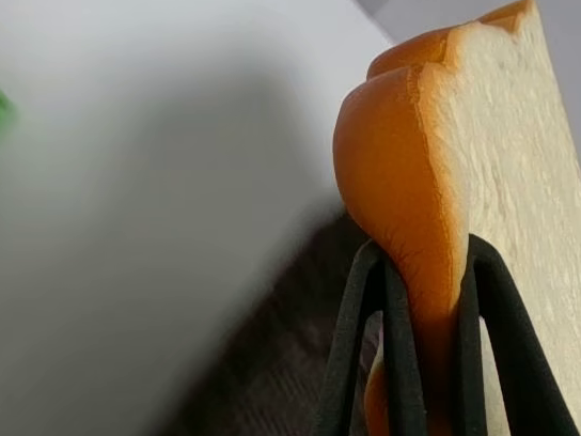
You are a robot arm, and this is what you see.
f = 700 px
> Estimate the distance from the camera to the spot at pixel (97, 291). Roughly is fine.
0.31 meters
> From this vantage point, how far off is the spot at pixel (448, 13)? Roughly is fine.
0.49 meters
> How much distance separates the camera from the spot at pixel (80, 379)? Roughly is fine.
0.30 meters
> Which of the two, the spot at pixel (172, 121) or the spot at pixel (114, 309), is further from the camera?
The spot at pixel (172, 121)
> Let me know the depth of the spot at pixel (24, 329). Roughly is fine.
0.29 meters
> Quick one: depth of the spot at pixel (284, 45)? Roughly is fine.
0.43 meters
> Straight-line distance, the spot at pixel (97, 291) to the spot at pixel (24, 329)? Roughly is fine.
0.03 meters
